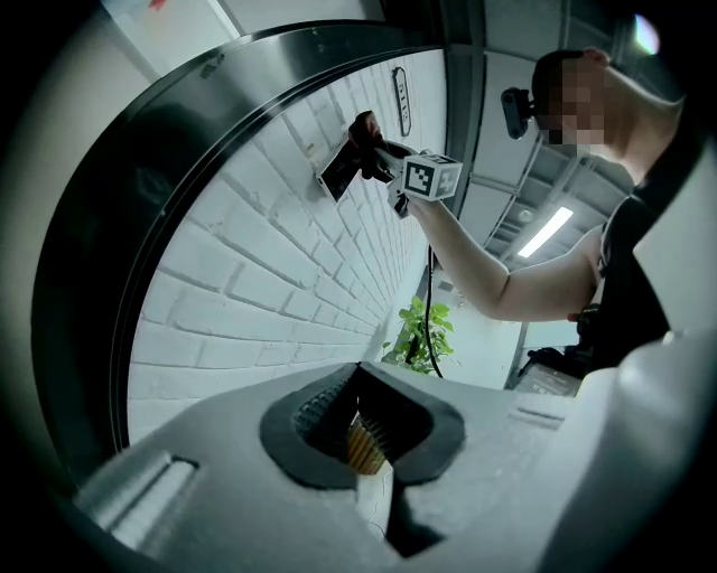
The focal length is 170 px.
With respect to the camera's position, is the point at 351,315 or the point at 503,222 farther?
the point at 503,222

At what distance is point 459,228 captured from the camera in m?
0.283

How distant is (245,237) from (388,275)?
33.28 inches

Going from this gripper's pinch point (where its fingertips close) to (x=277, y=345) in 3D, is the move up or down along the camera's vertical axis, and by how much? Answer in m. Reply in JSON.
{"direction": "down", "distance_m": 0.081}

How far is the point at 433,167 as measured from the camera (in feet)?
0.736

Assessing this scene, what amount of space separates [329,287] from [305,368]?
0.276 metres

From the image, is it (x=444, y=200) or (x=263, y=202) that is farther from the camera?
(x=444, y=200)

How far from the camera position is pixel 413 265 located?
1903 mm

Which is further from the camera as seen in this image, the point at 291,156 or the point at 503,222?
the point at 503,222

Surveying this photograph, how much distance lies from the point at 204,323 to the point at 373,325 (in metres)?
0.981

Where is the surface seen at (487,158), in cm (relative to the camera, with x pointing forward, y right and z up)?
(130.6, 139.2, 136.9)

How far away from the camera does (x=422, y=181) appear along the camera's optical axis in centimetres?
25.4

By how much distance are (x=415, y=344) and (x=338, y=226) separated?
1320 mm

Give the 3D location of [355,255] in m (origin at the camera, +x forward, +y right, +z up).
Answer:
(0.534, -0.011, 0.092)

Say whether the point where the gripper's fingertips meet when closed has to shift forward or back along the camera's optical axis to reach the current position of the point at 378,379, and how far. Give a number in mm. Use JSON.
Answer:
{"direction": "back", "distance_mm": 21}

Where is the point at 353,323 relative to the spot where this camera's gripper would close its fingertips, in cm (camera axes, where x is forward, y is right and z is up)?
(63.0, -3.3, -12.3)

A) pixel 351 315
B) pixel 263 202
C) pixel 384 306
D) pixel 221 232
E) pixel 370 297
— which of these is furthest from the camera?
pixel 384 306

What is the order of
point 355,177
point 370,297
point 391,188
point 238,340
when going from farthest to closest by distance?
point 370,297 > point 355,177 > point 391,188 > point 238,340

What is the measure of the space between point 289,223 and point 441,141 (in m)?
2.015

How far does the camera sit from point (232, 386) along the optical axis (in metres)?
0.251

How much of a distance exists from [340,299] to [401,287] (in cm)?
116.1

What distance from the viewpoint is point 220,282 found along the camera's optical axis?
19.5 centimetres

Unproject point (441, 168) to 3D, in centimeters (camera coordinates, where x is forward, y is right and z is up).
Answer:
(22.0, 13.1, 18.4)

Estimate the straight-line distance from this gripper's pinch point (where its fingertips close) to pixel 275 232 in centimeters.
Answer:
24.4

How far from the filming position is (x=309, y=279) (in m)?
0.371

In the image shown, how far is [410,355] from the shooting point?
1347mm

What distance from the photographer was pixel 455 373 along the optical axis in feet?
11.787
